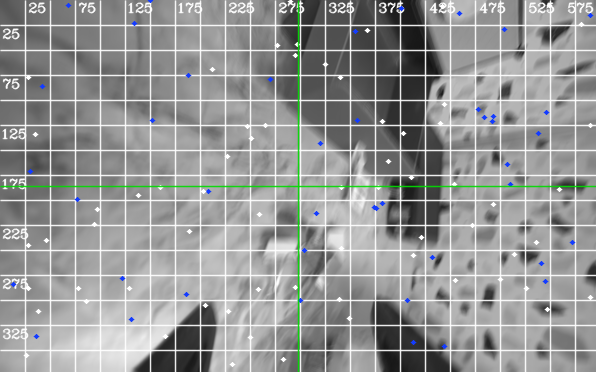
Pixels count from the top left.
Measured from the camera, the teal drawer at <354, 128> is 20.9 cm away.
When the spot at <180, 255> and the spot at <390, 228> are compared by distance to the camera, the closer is the spot at <180, 255>.
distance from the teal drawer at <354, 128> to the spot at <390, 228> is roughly 36.5 cm
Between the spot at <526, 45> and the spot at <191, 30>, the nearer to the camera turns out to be the spot at <191, 30>.
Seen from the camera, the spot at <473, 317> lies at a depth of 56.8 cm.
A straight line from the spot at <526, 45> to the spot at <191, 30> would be 61.5 cm long.
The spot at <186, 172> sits 20.8 cm from the camera.
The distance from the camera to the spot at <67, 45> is 15.3 cm.
